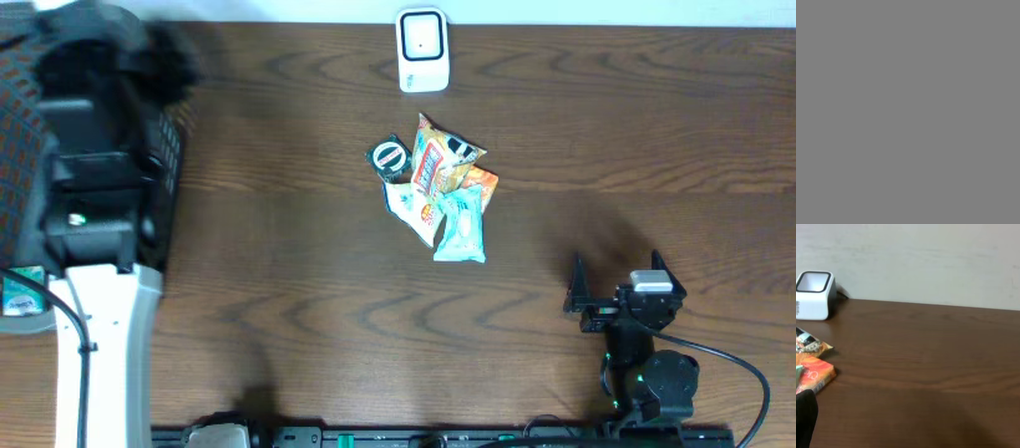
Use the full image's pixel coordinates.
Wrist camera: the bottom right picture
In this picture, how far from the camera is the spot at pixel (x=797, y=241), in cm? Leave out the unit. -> 53.5
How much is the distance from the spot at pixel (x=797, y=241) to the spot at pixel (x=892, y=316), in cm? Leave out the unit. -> 31.7
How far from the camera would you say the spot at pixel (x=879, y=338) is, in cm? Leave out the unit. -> 43.0
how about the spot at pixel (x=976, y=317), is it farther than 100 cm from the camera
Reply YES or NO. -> NO
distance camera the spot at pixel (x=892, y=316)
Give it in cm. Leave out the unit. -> 52.1
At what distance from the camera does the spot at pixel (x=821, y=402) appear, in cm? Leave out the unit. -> 28.6
